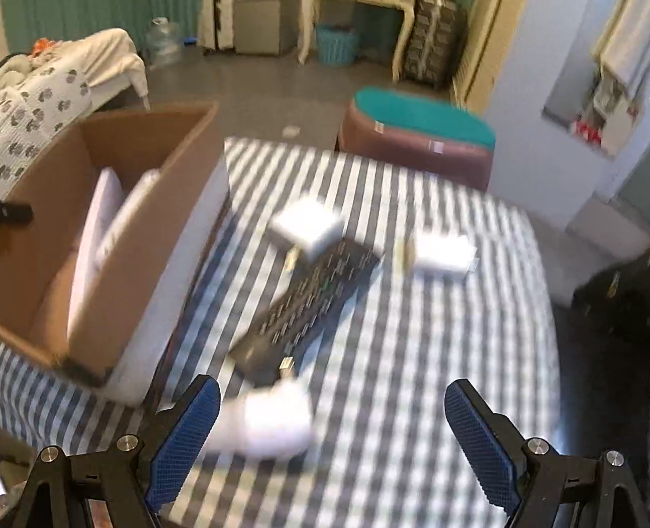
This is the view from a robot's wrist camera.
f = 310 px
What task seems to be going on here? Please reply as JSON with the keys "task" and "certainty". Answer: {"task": "picking up small items from the table, possibly to put them in the cardboard box", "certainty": "moderate"}
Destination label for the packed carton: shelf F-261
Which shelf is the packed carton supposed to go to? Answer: Shelf F-261
Estimate the distance from the camera to the surface at column 563, row 197. Answer: 103.4 centimeters
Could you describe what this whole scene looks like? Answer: A table covered with a checked cloth holds an open cardboard box, a dark elongated object and a few white items, with two gripper fingers with blue pads reaching in from the bottom. Behind it is a room with a grey floor, a stool with a teal top, a blue bin and a bed with patterned fabric at the left.
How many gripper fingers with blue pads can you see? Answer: Two gripper fingers
Given the surface at column 466, row 477 and the surface at column 351, row 62, return the one closer to the camera. Answer: the surface at column 466, row 477
the depth at the box seen at column 98, row 238? Answer: 21.6 centimeters
Give me the range from the camera to the checked tablecloth seen at column 409, row 359. Answer: 22.6 centimeters
